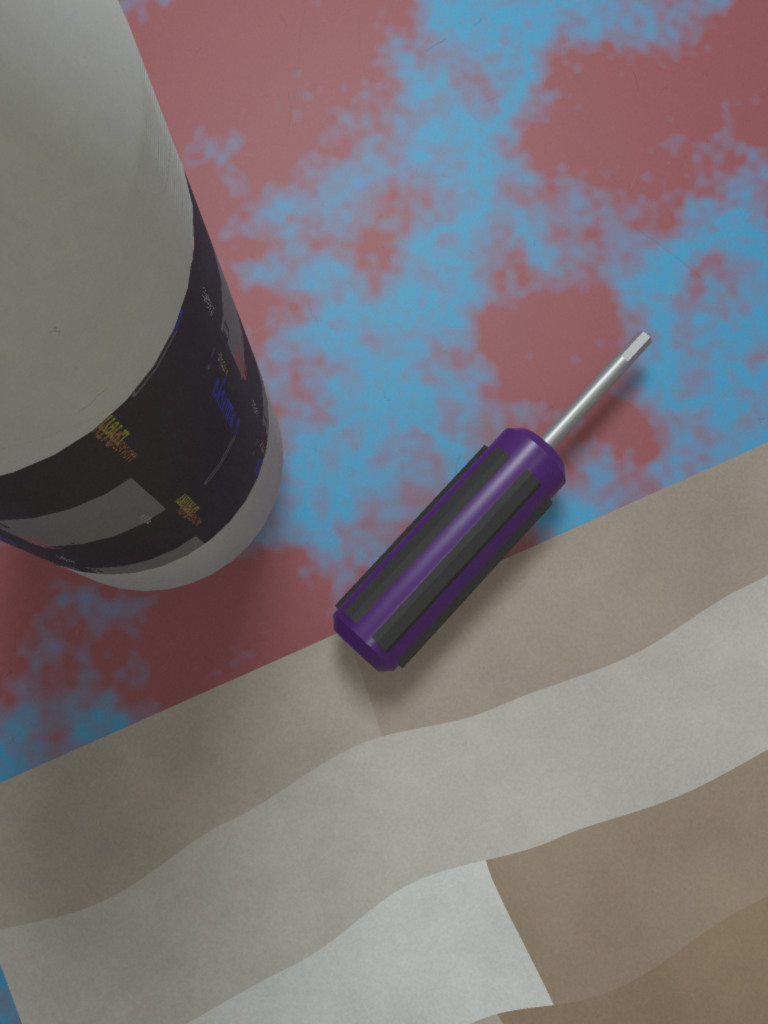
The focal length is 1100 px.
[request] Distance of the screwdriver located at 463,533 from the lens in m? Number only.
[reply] 0.289
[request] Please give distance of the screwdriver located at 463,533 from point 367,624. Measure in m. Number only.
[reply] 0.035
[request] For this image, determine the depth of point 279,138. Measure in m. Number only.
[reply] 0.334
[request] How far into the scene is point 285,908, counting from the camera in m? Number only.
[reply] 0.295
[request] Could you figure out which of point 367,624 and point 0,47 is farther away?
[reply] point 367,624
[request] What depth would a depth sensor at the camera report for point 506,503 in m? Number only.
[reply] 0.290
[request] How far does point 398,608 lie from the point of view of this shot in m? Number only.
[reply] 0.286
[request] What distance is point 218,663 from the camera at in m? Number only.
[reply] 0.306
